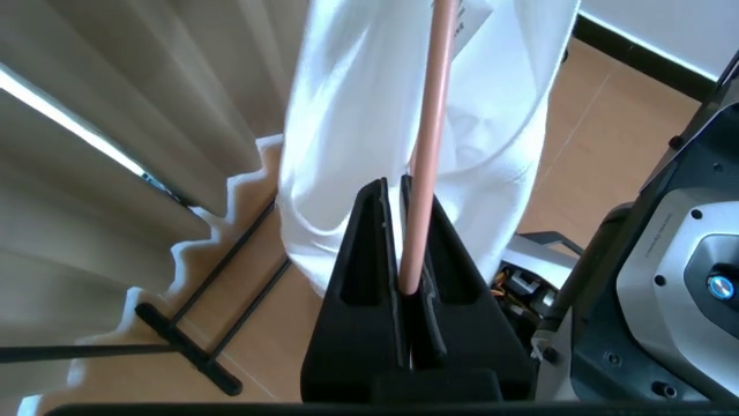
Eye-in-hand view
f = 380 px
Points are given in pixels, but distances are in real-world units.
### Calculate the distance from the spot at pixel (196, 275) to the spot at pixel (689, 69).
around 1799 mm

### Tell me how far it is between the spot at pixel (574, 203) and the spot at pixel (68, 178).
around 1325 mm

### Tell me if the spot at pixel (298, 311) is nearer to the camera than 800 mm. Write 1 for yes and 0 for no.
0

### How distant is the spot at pixel (298, 311) from the spot at pixel (73, 206)?
around 627 mm

### Please tell me whether the spot at pixel (132, 254) or the spot at pixel (196, 275) is farther from the camera.
the spot at pixel (196, 275)

